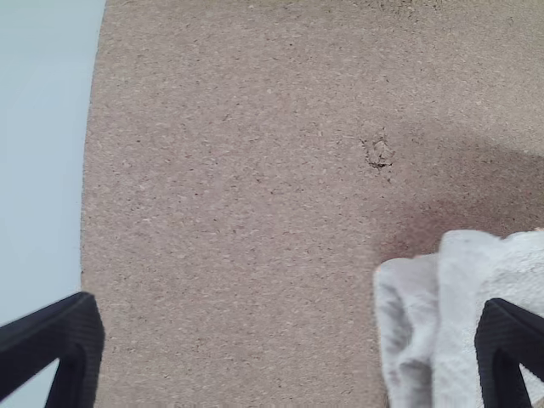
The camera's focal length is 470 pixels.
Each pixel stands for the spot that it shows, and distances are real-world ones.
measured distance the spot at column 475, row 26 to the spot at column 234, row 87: 11.6 cm
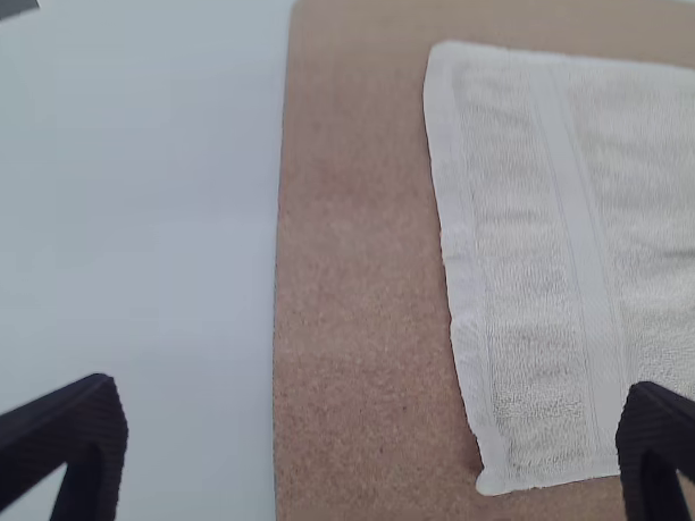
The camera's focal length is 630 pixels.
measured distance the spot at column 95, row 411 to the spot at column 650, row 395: 8.5 cm
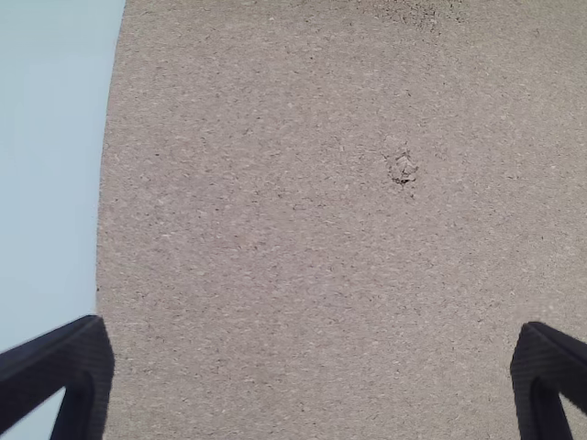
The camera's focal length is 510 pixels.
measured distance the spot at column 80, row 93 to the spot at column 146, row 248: 7.3 cm
